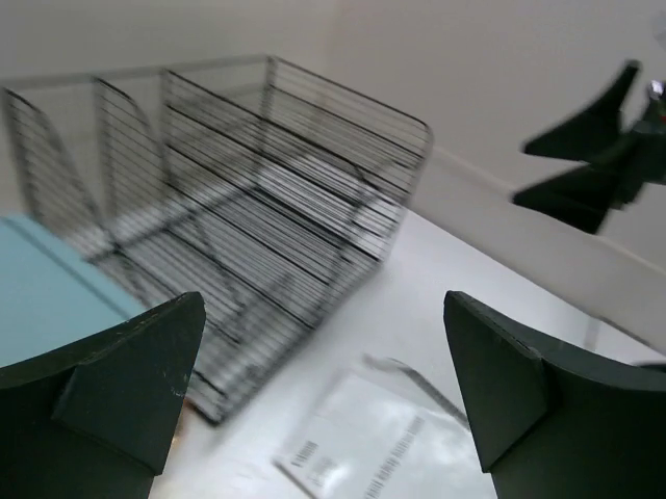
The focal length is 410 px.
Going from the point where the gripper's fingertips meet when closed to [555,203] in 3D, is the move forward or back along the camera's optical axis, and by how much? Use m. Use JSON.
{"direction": "forward", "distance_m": 0.215}

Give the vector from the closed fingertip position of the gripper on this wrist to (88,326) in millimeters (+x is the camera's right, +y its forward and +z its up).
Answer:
(-187, 165, -40)

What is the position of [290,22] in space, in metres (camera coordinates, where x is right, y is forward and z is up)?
(-0.081, 0.725, 0.419)

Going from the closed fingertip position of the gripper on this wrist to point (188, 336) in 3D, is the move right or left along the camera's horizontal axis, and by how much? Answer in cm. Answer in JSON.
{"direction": "left", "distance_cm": 4.3}

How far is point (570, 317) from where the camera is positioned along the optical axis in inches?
29.44

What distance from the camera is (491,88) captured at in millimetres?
719

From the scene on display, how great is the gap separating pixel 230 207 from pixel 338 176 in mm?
288

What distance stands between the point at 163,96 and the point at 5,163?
225mm

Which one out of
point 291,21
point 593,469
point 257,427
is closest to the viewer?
point 593,469

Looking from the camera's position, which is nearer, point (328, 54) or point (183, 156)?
point (183, 156)

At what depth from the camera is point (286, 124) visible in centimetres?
88.2

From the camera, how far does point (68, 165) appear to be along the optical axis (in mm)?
539

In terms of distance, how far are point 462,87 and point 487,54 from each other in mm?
67

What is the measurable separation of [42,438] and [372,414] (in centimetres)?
45.8

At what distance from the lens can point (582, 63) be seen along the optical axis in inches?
24.91

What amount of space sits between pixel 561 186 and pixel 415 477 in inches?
13.14

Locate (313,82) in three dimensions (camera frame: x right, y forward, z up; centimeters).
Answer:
(-4.7, 87.0, 37.1)

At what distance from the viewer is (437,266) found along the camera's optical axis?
29.98 inches

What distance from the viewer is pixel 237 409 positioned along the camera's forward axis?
44.8 cm

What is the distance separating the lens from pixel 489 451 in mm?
104

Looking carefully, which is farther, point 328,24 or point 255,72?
point 328,24

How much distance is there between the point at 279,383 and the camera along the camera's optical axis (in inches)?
19.19

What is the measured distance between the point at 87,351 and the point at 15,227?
1.225ft

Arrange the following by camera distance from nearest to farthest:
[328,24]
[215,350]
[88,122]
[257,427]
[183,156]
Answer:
[257,427] → [215,350] → [88,122] → [183,156] → [328,24]

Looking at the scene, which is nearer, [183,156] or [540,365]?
[540,365]

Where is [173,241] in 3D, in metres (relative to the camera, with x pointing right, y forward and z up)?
(-0.251, 0.626, 0.021)

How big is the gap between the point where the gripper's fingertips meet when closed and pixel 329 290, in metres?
0.483
